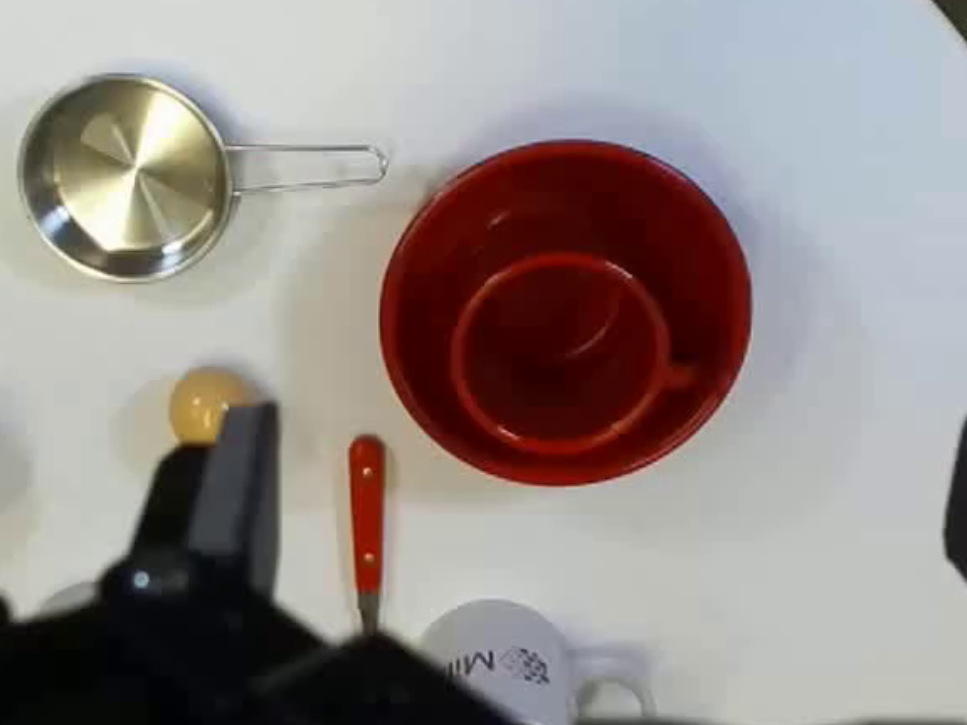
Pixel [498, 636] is 0.035 m above the work surface.
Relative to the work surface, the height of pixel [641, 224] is 0.031 m.
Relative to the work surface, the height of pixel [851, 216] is 0.000 m.
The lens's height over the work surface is 0.563 m.
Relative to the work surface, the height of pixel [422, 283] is 0.043 m.
